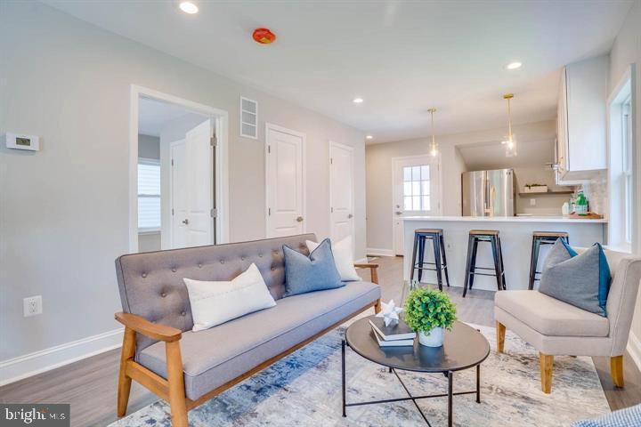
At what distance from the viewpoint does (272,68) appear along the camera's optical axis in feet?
10.8

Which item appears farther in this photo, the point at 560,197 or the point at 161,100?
the point at 560,197

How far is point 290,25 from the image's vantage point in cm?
252

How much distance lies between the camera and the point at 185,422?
131 cm

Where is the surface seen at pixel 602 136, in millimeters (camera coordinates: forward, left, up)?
(3033, -2708, 740)

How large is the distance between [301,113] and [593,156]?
3.38 meters

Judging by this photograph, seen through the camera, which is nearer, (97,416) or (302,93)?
(97,416)

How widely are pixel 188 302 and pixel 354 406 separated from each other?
1.09m

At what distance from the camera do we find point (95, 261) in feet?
8.04

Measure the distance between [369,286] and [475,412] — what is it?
120cm

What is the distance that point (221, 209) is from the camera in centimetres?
341

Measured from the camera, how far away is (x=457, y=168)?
628 centimetres

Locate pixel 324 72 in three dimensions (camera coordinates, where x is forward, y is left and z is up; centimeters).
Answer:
(339, -4, 152)

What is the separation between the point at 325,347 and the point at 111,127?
2437 millimetres

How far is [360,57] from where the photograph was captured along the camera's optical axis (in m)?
3.05

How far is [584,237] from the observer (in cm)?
346

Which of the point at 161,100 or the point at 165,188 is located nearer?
the point at 161,100

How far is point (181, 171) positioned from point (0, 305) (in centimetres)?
252

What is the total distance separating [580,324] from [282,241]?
2.04 meters

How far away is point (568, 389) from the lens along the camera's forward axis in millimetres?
1817

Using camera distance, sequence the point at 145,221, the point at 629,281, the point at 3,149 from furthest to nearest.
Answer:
the point at 145,221 → the point at 3,149 → the point at 629,281

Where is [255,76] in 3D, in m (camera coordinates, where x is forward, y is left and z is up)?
(3.48, 0.71, 1.51)

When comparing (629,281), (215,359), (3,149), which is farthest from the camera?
(3,149)
